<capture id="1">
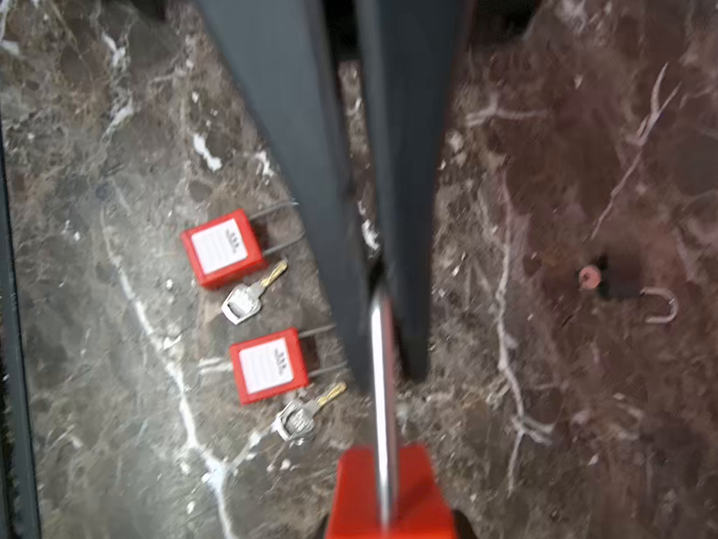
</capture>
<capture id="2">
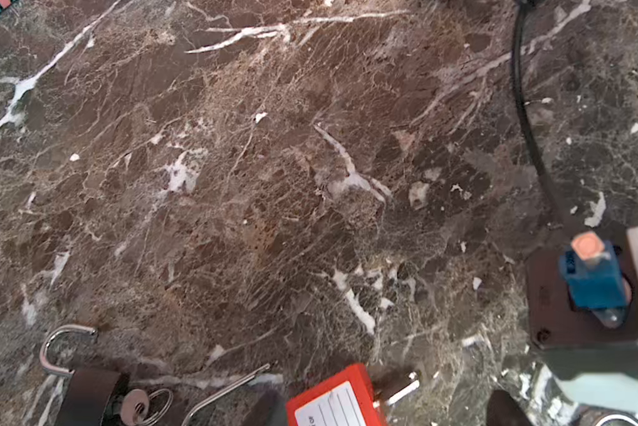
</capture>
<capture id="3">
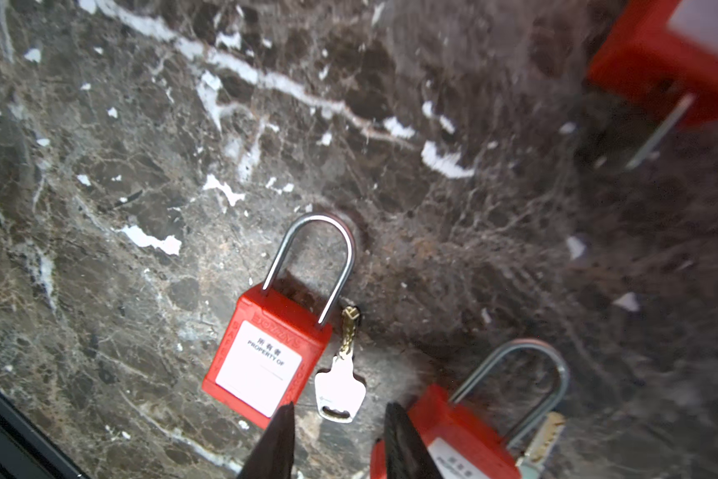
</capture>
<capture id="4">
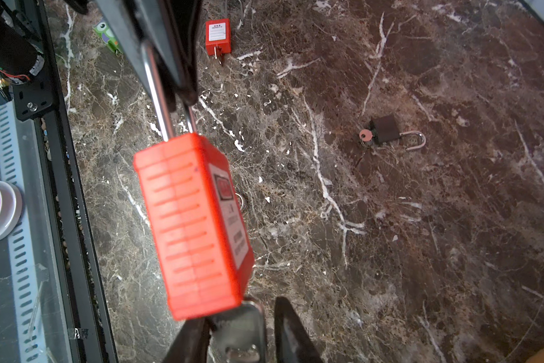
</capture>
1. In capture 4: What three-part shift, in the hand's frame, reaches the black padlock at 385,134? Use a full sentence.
The TCP reaches the black padlock at 385,134 after a tool-frame translation of 19.8cm right, 0.9cm up and 22.6cm forward.
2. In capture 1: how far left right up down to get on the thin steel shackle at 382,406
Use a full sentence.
For the TCP to aim directly at the thin steel shackle at 382,406, the required in-plane correction is 0.0cm left and 4.2cm up.
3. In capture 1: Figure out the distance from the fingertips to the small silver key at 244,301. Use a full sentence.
Measured at the fingertips, my distance to the small silver key at 244,301 is 22.8cm.
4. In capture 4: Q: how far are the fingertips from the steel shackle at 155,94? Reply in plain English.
Straight-line range from the fingertips to the steel shackle at 155,94: 8.5cm.
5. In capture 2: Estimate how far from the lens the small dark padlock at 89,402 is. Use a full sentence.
In camera coordinates, the small dark padlock at 89,402 has a depth of 22.7cm.
